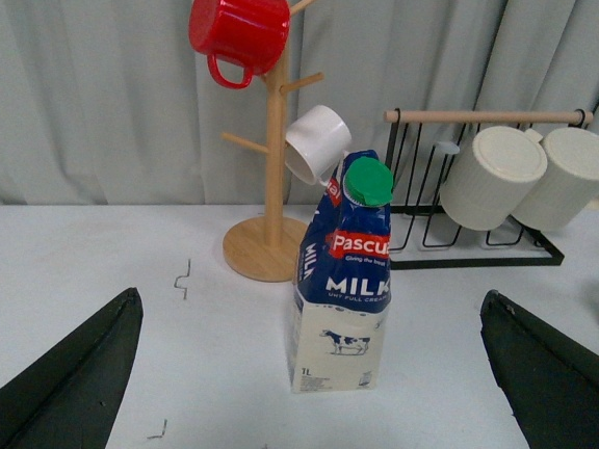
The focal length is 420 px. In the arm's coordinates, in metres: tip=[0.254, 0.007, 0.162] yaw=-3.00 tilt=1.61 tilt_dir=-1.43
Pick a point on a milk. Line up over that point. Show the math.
Milk: at (341, 283)
Where the gripper would land: below the image
Error right in the image ~ 0.047 m
Error up in the image ~ 0.145 m
Image right, in the arm's axes = (cos(yaw), sin(yaw)) = (cos(-3.00), sin(-3.00)) = (-0.990, -0.141)
Image up, in the arm's axes = (-sin(yaw), cos(yaw)) = (0.141, -0.990)
Move = error right * image right + error up * image up = 0.047 * (-0.990, -0.141) + 0.145 * (0.141, -0.990) = (-0.026, -0.150) m
Target = tip + move = (0.254, 0.007) + (-0.026, -0.150) = (0.228, -0.143) m
Distance to move = sqrt((-0.026)**2 + (-0.150)**2) = 0.152 m
Lined up already (within 0.02 m)? 0.152 >= 0.02, so no
